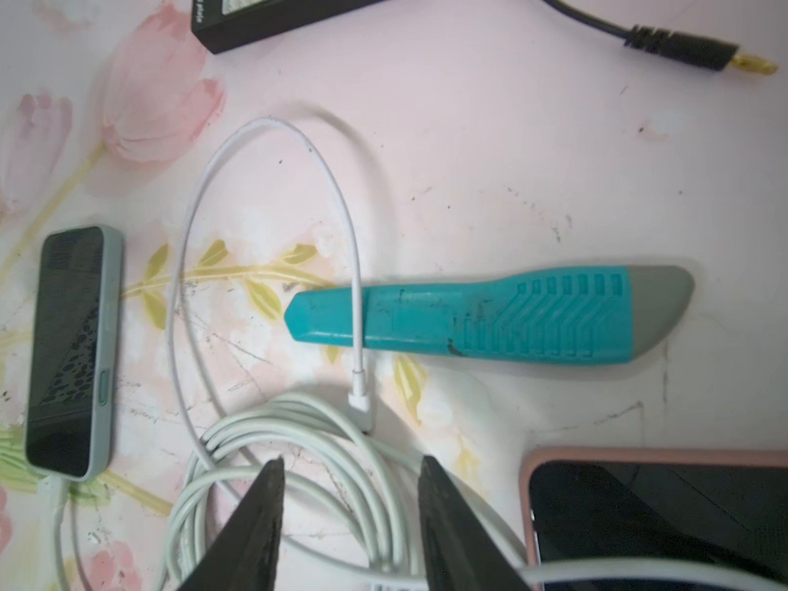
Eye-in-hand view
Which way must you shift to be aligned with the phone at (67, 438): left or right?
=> left
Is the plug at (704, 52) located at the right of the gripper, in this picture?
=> yes
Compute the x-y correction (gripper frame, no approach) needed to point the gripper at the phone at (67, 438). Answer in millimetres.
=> left by 176mm, then down by 82mm
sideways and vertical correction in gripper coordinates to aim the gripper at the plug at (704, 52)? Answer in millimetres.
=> right by 130mm, then up by 106mm
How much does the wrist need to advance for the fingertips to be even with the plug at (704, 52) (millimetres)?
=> 83mm
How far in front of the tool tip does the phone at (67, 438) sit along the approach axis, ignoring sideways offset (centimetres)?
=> 8.2cm
